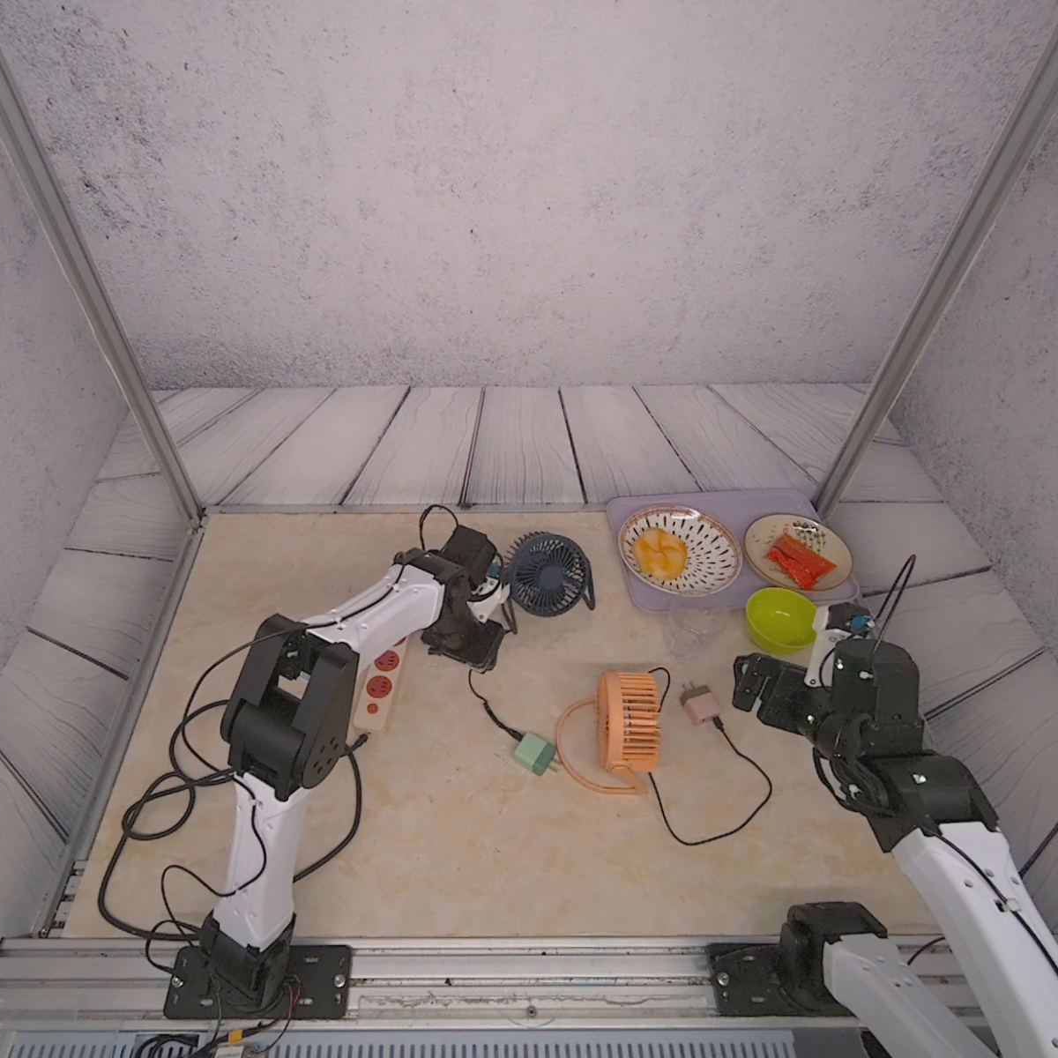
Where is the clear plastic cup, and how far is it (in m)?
(694, 624), 1.038 m
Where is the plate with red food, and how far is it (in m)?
(790, 551), 1.131 m
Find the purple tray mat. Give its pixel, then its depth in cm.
(743, 510), 122.0 cm
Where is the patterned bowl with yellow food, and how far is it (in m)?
(680, 550), 1.122 m
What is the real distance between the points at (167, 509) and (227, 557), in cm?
14.8
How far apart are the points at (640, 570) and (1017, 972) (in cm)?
72.0
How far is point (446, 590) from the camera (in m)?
0.722
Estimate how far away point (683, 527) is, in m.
1.178
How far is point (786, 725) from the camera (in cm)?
69.7
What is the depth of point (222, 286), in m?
0.956
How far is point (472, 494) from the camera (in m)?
1.252
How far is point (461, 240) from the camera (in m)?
0.907
